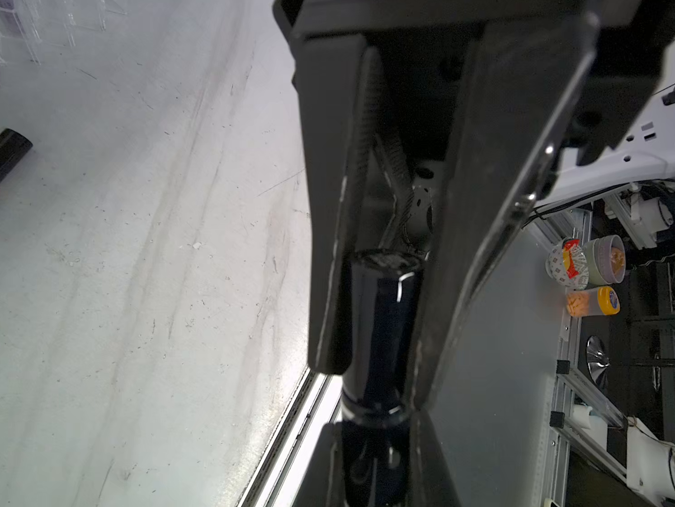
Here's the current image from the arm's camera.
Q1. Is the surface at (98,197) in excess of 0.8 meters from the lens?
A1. Nope

